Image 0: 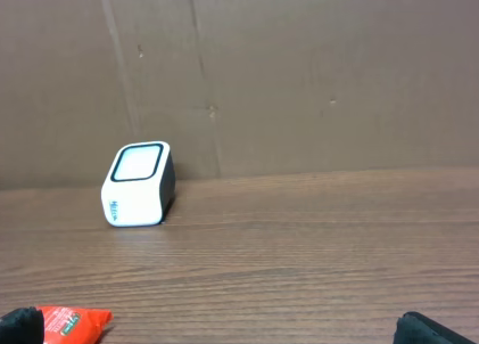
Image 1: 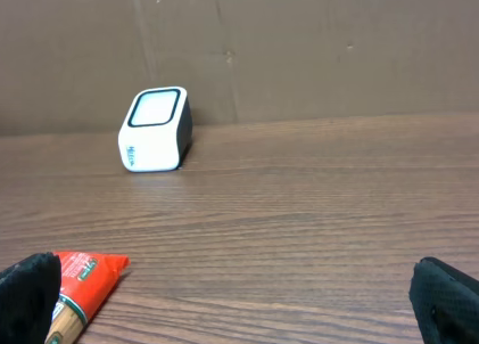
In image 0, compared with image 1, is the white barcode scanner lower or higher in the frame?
lower

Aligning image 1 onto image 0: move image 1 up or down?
down

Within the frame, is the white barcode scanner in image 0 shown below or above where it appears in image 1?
below

